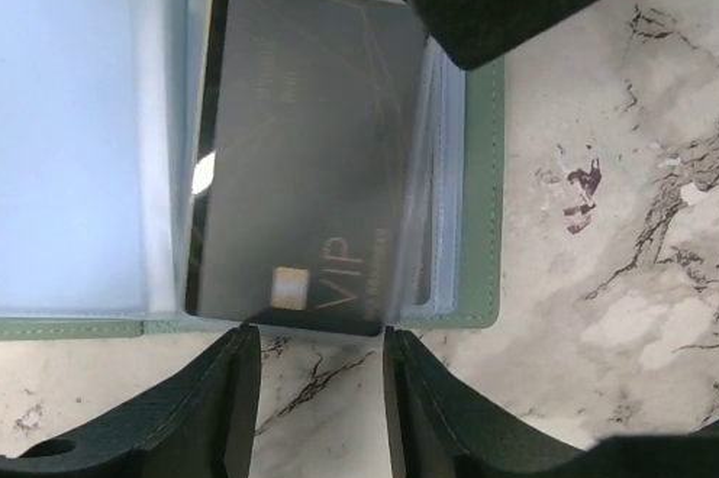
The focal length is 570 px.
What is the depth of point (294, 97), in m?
0.142
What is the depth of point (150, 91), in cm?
15.2
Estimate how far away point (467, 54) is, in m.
0.063
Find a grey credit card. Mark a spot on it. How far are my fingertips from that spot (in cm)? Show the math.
Where the fingertips would meet: pixel (321, 342), depth ≈ 14.9 cm
Grey credit card: pixel (310, 78), depth ≈ 14.1 cm
Ahead = object depth - fingertip depth = 14.1 - 14.9 = -0.8 cm
Right of the fingertips ≈ -0.2 cm
Down from the fingertips ≈ -6.7 cm
Straight-line distance = √(ahead² + right² + down²) = √((-0.8)² + (-0.2)² + (-6.7)²) = 6.8 cm
